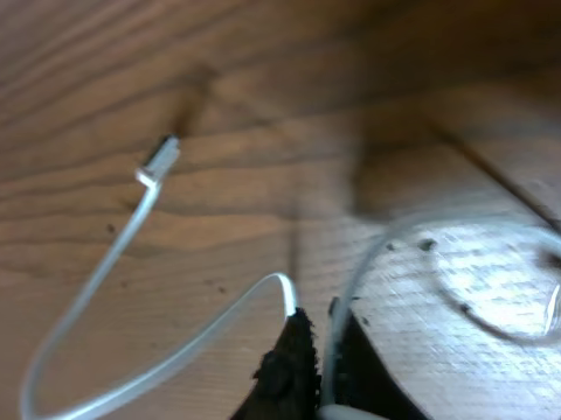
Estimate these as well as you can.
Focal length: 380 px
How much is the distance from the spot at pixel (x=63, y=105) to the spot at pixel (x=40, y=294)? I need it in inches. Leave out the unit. 5.1
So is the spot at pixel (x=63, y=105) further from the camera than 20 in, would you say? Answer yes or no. no
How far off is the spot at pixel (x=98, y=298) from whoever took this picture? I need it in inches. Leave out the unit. 8.2
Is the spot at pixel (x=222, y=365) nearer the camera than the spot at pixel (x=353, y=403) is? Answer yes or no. no
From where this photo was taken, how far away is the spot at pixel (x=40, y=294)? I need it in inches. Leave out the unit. 9.2
